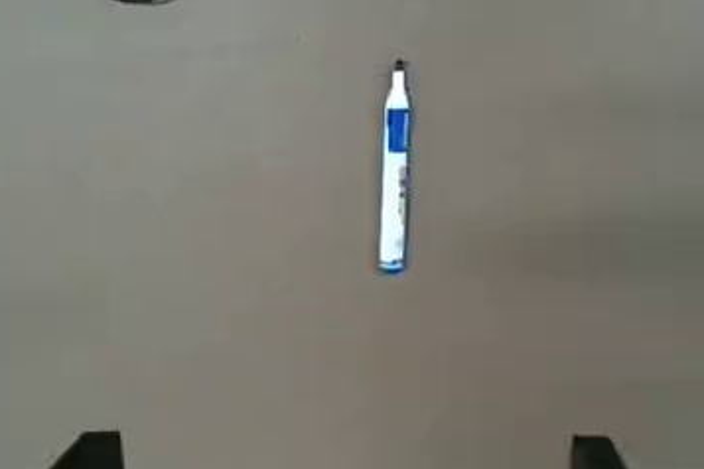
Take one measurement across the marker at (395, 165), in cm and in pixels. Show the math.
Real size ≈ 13.9 cm
Edge pixels: (392, 275), (398, 60)
Size in pixels = √((398 − 392)² + (275 − 60)²) = 215 px
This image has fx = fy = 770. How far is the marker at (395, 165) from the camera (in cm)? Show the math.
Depth = focal length × real size / size in pixels = 770 × 13.9 / 215 = 49.8 cm
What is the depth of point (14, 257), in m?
0.515
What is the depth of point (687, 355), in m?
0.510
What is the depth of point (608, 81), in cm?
48.2
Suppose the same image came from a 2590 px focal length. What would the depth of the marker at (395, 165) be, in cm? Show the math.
Depth = focal length × real size / size in pixels = 2590 × 13.9 / 215 = 167.4 cm
